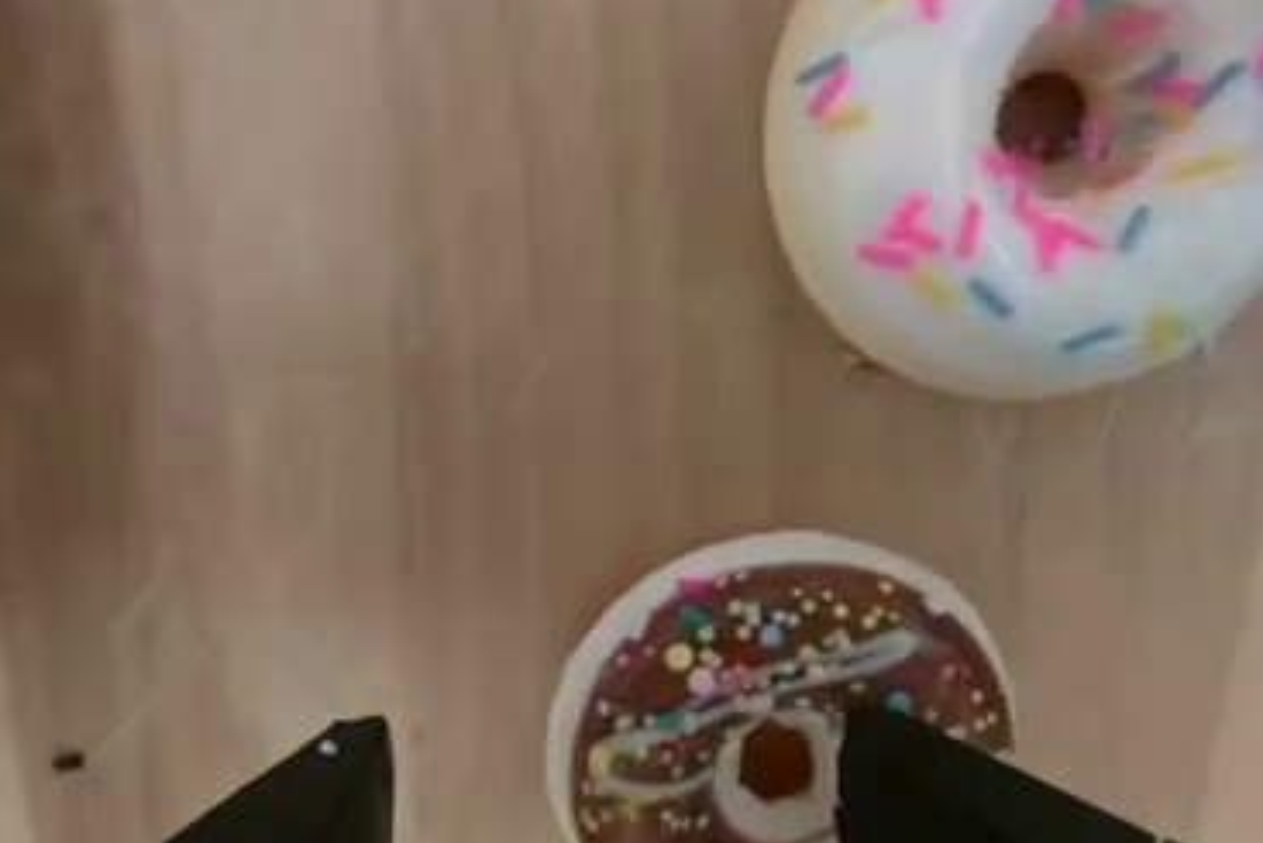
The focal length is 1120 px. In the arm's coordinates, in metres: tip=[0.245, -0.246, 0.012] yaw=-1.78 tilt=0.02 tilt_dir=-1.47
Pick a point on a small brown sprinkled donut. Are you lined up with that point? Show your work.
Small brown sprinkled donut: pixel (772, 758)
Where the gripper would land: (603, 735)
Error right in the picture ≈ 0.017 m
Error up in the picture ≈ -0.003 m
Picture right, in the arm's axes = (cos(yaw), sin(yaw)) = (cos(-1.78), sin(-1.78)) = (-0.208, -0.978)
Picture up, in the arm's axes = (-sin(yaw), cos(yaw)) = (0.978, -0.208)
Move = error right × picture right + error up × picture up = 0.017 × (-0.208, -0.978) + (-0.003) × (0.978, -0.208) = (-0.006, -0.016) m
Target = tip + move = (0.245, -0.246) + (-0.006, -0.016) = (0.239, -0.262) m
Distance to move = √((-0.006)² + (-0.016)²) = 0.017 m
Lined up (within 0.02 m)? 0.017 < 0.02, so yes
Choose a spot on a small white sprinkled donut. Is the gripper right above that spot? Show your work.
Small white sprinkled donut: pixel (1082, 122)
Where the gripper would land: (603, 735)
Error right in the picture ≈ 0.044 m
Error up in the picture ≈ 0.057 m
Picture right, in the arm's axes = (cos(yaw), sin(yaw)) = (cos(-1.78), sin(-1.78)) = (-0.208, -0.978)
Picture up, in the arm's axes = (-sin(yaw), cos(yaw)) = (0.978, -0.208)
Move = error right × picture right + error up × picture up = 0.044 × (-0.208, -0.978) + 0.057 × (0.978, -0.208) = (0.047, -0.055) m
Target = tip + move = (0.245, -0.246) + (0.047, -0.055) = (0.292, -0.301) m
Distance to move = √(0.047² + (-0.055)²) = 0.072 m
Lined up (within 0.02 m)? 0.072 ≥ 0.02, so no
